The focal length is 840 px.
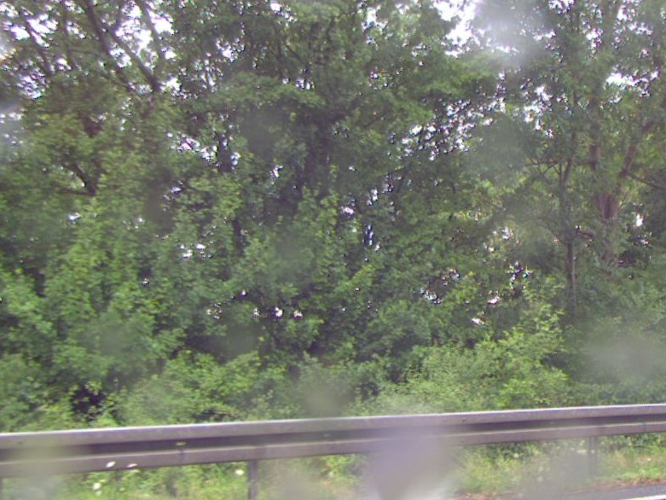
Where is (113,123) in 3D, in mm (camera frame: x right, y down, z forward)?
(-2567, -1409, 9955)

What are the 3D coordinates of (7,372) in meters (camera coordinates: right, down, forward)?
(-3.45, 1.24, 8.78)

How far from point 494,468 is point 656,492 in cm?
146

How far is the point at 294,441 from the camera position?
22.5ft

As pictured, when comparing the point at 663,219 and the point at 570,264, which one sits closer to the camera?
the point at 570,264

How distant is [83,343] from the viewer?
31.1 feet

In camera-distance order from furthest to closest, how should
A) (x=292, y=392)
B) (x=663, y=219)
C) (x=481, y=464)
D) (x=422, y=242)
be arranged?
(x=663, y=219) → (x=422, y=242) → (x=292, y=392) → (x=481, y=464)

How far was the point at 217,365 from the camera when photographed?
9647mm

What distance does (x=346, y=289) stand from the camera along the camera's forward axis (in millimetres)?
11673

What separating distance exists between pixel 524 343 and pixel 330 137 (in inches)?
154

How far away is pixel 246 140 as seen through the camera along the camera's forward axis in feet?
41.4

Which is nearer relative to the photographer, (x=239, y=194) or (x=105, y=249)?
(x=105, y=249)

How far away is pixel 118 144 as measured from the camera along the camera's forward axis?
10.6 metres

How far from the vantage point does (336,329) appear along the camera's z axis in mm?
11466

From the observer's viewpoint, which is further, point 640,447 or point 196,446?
point 640,447

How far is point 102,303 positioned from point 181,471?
216cm

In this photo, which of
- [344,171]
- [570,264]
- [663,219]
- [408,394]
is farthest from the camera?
[663,219]

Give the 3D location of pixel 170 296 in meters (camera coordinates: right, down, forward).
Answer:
(-1.97, 0.55, 10.14)

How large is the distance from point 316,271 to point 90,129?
3318 millimetres

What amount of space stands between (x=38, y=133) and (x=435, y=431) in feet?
18.5

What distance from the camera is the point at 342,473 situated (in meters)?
8.54

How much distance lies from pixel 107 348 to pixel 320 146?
4754 millimetres

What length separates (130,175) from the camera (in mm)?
10034
